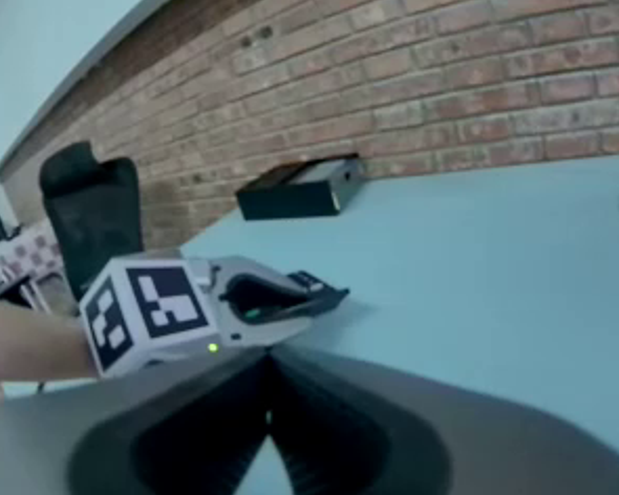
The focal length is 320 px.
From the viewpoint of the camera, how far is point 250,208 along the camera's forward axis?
0.713 meters

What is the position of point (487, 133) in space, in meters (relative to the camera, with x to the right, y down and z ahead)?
(0.378, -0.225, 0.586)

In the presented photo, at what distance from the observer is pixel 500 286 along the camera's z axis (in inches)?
13.14

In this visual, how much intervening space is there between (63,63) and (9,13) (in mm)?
744

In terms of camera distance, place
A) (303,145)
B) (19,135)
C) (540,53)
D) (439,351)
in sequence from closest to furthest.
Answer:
1. (439,351)
2. (540,53)
3. (303,145)
4. (19,135)

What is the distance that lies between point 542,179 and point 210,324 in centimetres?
59.8

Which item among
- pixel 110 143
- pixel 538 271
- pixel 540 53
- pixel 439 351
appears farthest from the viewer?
pixel 110 143

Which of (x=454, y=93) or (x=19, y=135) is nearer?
(x=454, y=93)

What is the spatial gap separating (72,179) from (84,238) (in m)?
0.237

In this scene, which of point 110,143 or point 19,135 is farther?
point 19,135

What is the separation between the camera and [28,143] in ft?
5.720

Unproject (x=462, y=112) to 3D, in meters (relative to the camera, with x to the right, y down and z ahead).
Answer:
(0.326, -0.271, 0.587)

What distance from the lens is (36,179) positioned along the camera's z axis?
6.311ft

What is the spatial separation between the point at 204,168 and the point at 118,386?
1016mm

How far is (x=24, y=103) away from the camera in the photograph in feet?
4.012

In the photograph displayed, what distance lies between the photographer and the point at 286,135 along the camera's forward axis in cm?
79.8

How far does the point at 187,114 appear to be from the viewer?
0.911 m

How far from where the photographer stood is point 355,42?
59.9 centimetres

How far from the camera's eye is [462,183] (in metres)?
0.596

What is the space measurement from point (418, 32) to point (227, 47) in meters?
0.506

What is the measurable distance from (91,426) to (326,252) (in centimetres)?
47.5

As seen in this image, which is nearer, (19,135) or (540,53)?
(540,53)

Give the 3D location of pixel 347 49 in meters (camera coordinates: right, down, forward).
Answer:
(0.093, -0.438, 0.614)
